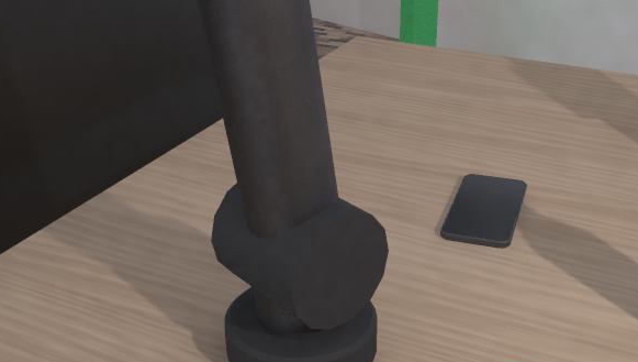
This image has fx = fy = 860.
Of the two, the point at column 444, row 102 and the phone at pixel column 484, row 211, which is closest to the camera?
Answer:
phone at pixel column 484, row 211
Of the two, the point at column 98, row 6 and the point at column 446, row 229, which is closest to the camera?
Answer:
point at column 446, row 229
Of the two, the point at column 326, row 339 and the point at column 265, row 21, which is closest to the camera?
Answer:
point at column 265, row 21
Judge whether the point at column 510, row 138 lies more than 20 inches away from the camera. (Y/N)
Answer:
Y.
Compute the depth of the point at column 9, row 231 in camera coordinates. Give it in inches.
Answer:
40.2
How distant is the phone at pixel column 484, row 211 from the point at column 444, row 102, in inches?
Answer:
12.9
